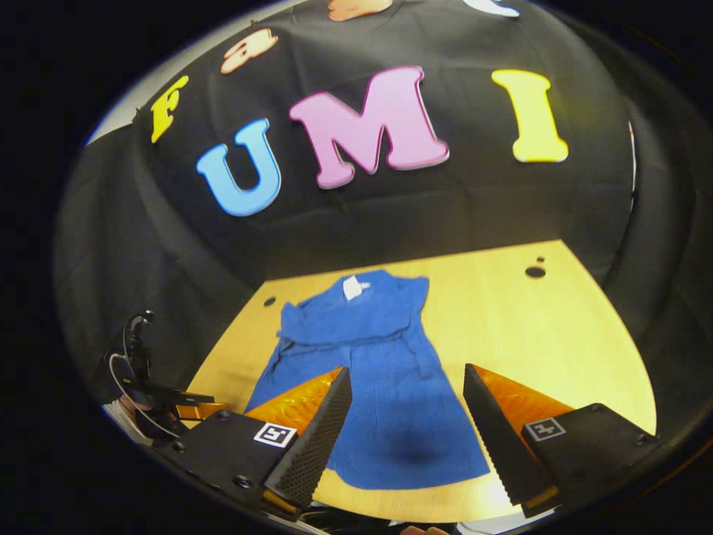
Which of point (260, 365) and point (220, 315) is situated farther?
point (220, 315)

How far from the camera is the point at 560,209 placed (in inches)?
19.04

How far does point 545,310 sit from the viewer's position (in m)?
0.38

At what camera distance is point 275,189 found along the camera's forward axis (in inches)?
26.56

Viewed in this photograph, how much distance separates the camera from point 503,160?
46.2cm

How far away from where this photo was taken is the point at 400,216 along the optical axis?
25.67 inches

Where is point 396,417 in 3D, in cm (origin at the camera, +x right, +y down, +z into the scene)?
(5.1, 27.1, 30.8)

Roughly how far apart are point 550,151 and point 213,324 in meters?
1.48

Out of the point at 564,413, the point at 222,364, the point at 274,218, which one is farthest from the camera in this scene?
the point at 274,218

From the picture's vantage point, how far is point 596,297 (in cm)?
32.7

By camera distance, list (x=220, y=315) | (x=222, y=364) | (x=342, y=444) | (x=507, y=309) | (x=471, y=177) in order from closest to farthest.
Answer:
(x=342, y=444)
(x=507, y=309)
(x=471, y=177)
(x=222, y=364)
(x=220, y=315)

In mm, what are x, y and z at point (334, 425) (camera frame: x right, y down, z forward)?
(-16, 92, 99)

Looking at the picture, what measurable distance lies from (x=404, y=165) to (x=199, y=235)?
794 millimetres

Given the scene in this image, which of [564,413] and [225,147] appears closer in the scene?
[564,413]

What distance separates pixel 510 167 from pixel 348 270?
63.2 centimetres

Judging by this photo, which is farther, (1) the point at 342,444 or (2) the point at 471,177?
(2) the point at 471,177

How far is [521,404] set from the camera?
0.239 feet

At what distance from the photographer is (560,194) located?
45.6 cm

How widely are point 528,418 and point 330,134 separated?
678mm

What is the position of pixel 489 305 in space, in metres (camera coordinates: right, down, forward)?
(0.296, 0.099, 0.472)

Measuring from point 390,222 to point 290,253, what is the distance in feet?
1.27

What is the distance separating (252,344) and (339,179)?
1.927ft

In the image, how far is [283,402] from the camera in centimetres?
10.0
